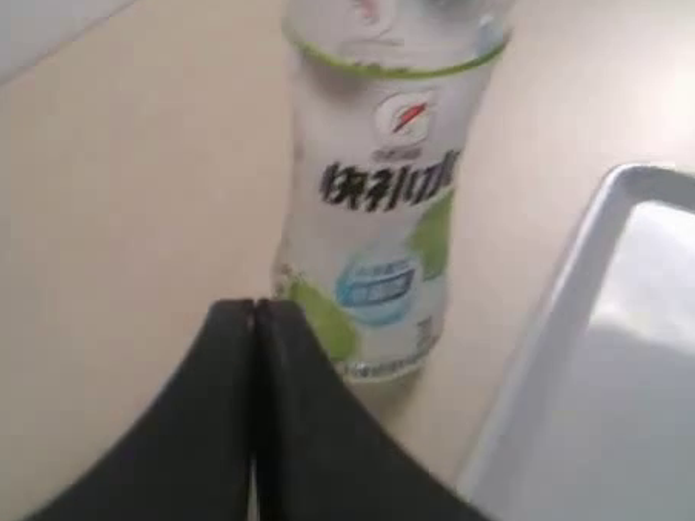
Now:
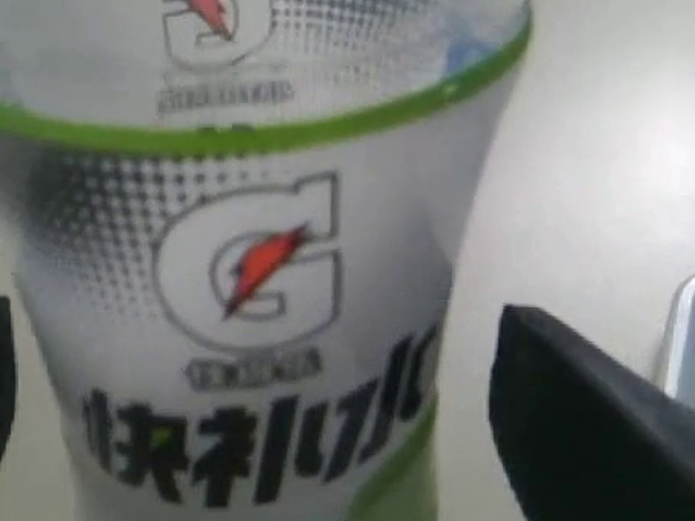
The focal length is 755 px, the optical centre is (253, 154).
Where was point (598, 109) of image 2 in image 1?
[585, 54]
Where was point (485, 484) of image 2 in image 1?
[475, 263]
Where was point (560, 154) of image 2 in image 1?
[551, 85]
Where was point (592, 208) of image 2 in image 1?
[566, 121]
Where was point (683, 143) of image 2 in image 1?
[638, 82]
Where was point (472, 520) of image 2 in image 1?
[466, 278]
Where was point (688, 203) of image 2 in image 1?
[630, 122]
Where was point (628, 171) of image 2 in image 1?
[595, 99]
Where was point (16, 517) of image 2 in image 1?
[223, 261]
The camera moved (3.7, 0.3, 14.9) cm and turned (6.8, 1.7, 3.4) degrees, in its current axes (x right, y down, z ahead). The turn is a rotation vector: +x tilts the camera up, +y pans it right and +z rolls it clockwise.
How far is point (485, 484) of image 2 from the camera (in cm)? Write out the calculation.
In image 1: (475, 263)
Lens distortion: small
With the camera's turn undone = (475, 263) rotated by (-6.8, -1.7, -3.4) degrees = (465, 342)
Parallax in y = 342 - 484 = -142 px
Pixels from centre = 342 - 154 = 188 px
Depth = (focal length × move down - pixels from centre × move ahead) / parallax = (755 × 0.3 - 188 × 14.9) / (-142) = (226.5 - 2801.2) / (-142) = -2574.7 / (-142) = 18.1 cm
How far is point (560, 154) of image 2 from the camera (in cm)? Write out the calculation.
In image 1: (551, 85)
Lens distortion: small
With the camera's turn undone = (551, 85) rotated by (-6.8, -1.7, -3.4) degrees = (522, 158)
Parallax in x = 522 - 560 = -38 px
Pixels from centre = 522 - 253 = 269 px
Depth = (focal length × move right - pixels from centre × move ahead) / parallax = (755 × 3.7 - 269 × 14.9) / (-38) = (2793.5 - 4008.1) / (-38) = -1214.6 / (-38) = 32.0 cm
